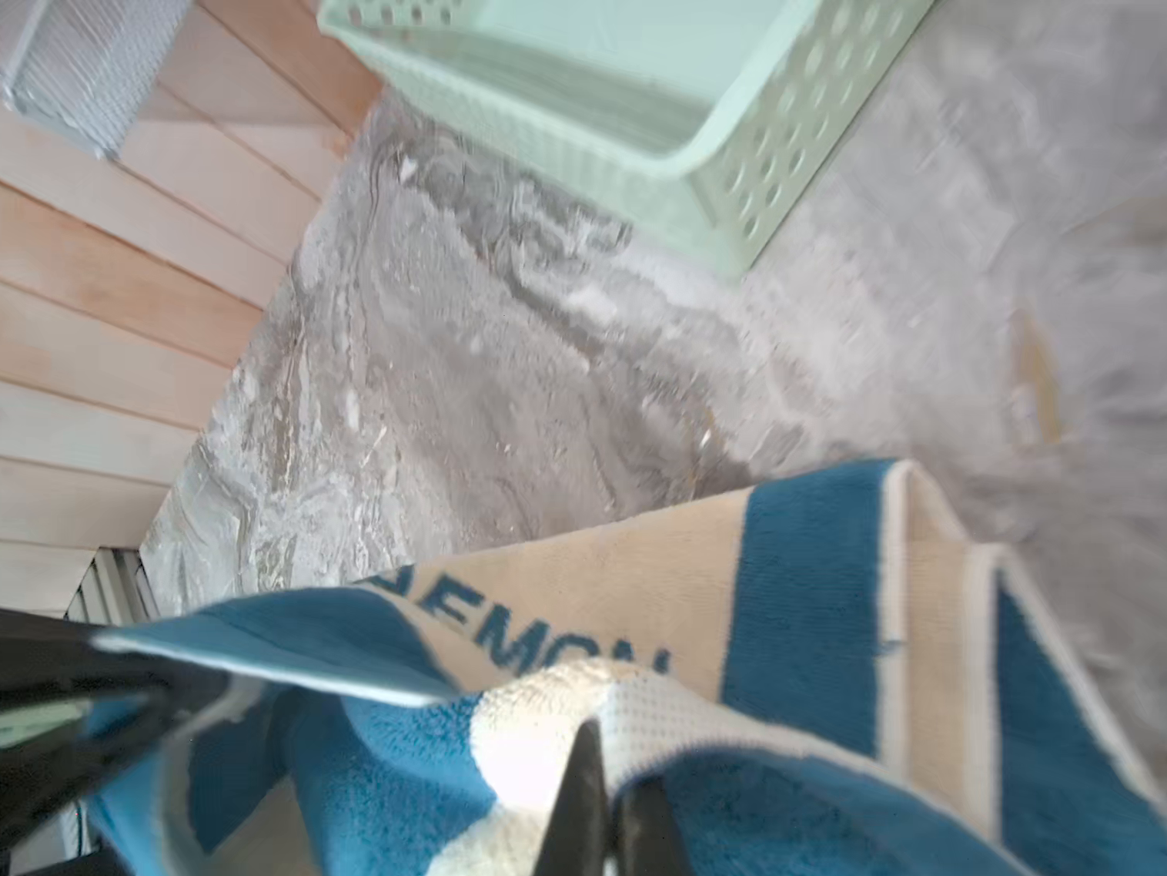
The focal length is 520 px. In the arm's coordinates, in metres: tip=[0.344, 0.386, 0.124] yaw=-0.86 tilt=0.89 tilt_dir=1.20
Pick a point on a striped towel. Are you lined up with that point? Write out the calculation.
Striped towel: pixel (819, 659)
Spot straight below the gripper: (738, 690)
Gap right in the image ≈ 0.026 m
Gap up in the image ≈ 0.010 m
Image right, in the arm's axes = (cos(yaw), sin(yaw)) = (cos(-0.86), sin(-0.86)) = (0.652, -0.758)
Image up, in the arm's axes = (-sin(yaw), cos(yaw)) = (0.758, 0.652)
Move = gap right × image right + gap up × image up = 0.026 × (0.652, -0.758) + 0.010 × (0.758, 0.652) = (0.025, -0.013) m
Goal = tip + move = (0.344, 0.386) + (0.025, -0.013) = (0.369, 0.373) m
Distance to move = √(0.025² + (-0.013)²) = 0.028 m
Lined up (within 0.02 m)? 0.028 ≥ 0.02, so no
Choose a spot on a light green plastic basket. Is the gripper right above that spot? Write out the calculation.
Light green plastic basket: pixel (675, 68)
Spot straight below the gripper: (738, 690)
Gap right in the image ≈ -0.018 m
Gap up in the image ≈ 0.285 m
Image right, in the arm's axes = (cos(yaw), sin(yaw)) = (cos(-0.86), sin(-0.86)) = (0.652, -0.758)
Image up, in the arm's axes = (-sin(yaw), cos(yaw)) = (0.758, 0.652)
Move = gap right × image right + gap up × image up = -0.018 × (0.652, -0.758) + 0.285 × (0.758, 0.652) = (0.204, 0.199) m
Goal = tip + move = (0.344, 0.386) + (0.204, 0.199) = (0.548, 0.585) m
Distance to move = √(0.204² + 0.199²) = 0.285 m
Lined up (within 0.02 m)? 0.285 ≥ 0.02, so no
